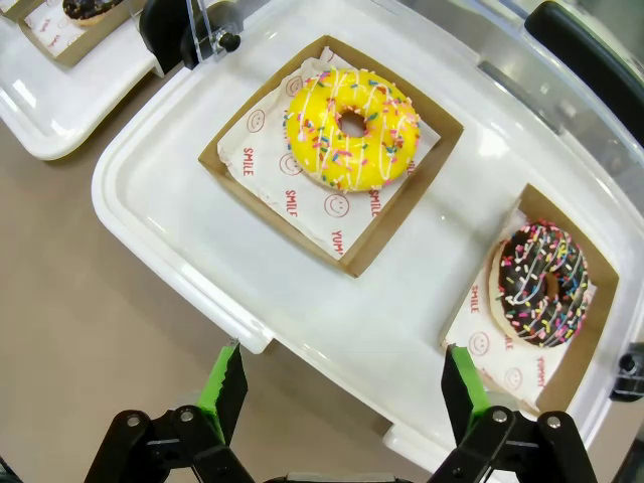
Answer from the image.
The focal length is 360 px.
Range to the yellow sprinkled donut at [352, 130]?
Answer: 0.250 m
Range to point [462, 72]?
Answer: 0.286 m
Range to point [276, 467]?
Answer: 0.226 m
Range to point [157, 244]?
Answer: 0.223 m
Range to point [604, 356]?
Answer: 0.248 m
